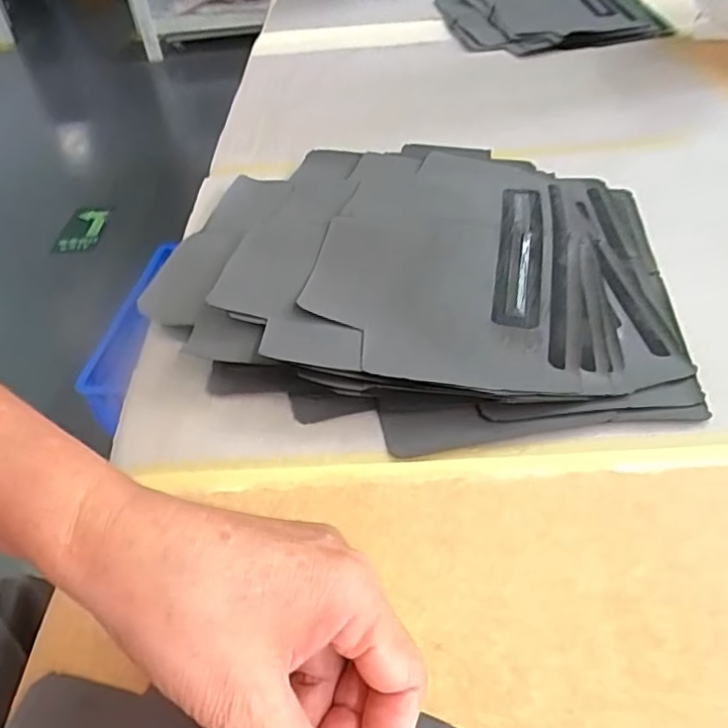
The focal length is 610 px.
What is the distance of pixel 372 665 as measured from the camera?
20.8cm

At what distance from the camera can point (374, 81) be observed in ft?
2.510

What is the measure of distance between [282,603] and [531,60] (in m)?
0.729

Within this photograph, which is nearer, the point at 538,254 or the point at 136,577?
the point at 136,577

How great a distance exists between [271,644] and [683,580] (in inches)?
7.12

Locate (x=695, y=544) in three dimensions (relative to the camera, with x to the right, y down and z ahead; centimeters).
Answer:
(14.7, 8.0, 27.7)

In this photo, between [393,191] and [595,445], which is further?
[393,191]

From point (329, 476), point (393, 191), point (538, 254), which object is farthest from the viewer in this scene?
point (393, 191)

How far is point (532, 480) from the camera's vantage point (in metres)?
0.308

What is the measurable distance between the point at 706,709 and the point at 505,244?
27.8 cm

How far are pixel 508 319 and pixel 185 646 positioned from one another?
263mm

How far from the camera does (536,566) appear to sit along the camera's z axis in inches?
10.79

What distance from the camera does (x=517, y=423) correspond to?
0.330 meters

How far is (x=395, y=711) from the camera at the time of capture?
0.211 m

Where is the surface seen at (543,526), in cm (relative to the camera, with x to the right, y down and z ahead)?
(8.3, 7.5, 28.7)

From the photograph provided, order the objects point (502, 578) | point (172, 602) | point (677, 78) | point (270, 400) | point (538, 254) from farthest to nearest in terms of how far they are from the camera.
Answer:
point (677, 78) → point (538, 254) → point (270, 400) → point (502, 578) → point (172, 602)

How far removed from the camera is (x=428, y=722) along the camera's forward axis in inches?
9.06

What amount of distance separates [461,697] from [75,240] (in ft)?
6.551

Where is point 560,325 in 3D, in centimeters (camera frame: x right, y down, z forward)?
(11.6, -2.3, 36.7)

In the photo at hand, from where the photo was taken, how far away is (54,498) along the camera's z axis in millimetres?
191

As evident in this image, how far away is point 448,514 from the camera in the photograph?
29.6 centimetres

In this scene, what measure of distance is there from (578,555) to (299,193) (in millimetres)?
359
